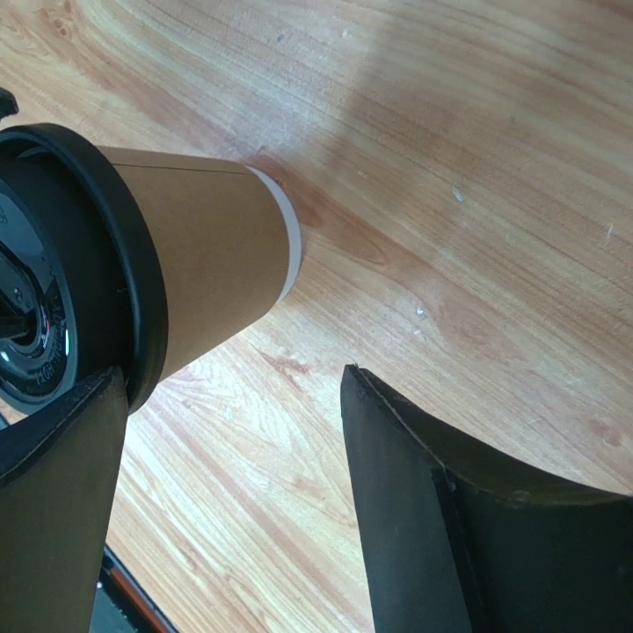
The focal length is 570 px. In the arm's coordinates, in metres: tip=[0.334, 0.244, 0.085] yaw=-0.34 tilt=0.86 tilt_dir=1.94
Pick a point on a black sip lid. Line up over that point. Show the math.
Black sip lid: at (40, 251)
Spot straight below the gripper: (359, 317)
Error right in the picture ≈ -0.037 m
Error up in the picture ≈ 0.035 m
Picture right, in the arm's axes = (cos(yaw), sin(yaw)) = (cos(-0.34), sin(-0.34)) = (0.943, -0.333)
Picture up, in the arm's axes = (-sin(yaw), cos(yaw)) = (0.333, 0.943)
Move = error right × picture right + error up × picture up = -0.037 × (0.943, -0.333) + 0.035 × (0.333, 0.943) = (-0.023, 0.045) m
Goal = tip + move = (0.334, 0.244) + (-0.023, 0.045) = (0.311, 0.289) m
Distance to move = √((-0.023)² + 0.045²) = 0.051 m
Already lined up (within 0.02 m)? 0.051 ≥ 0.02, so no
